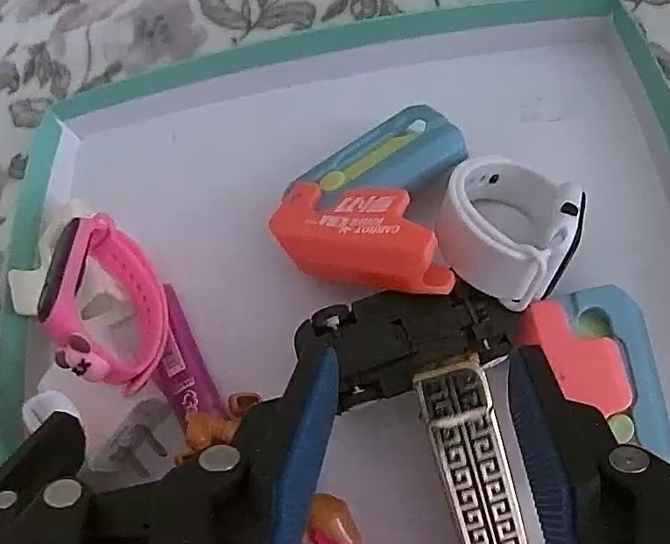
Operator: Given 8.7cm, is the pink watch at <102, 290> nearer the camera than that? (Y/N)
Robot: N.
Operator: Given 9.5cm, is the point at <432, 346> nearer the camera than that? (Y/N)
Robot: N.
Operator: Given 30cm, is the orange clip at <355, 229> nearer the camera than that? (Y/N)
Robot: Y.
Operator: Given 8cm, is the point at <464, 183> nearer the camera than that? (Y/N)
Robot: N.
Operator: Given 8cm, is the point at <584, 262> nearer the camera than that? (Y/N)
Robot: N.
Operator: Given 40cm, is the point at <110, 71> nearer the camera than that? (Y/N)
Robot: Y.
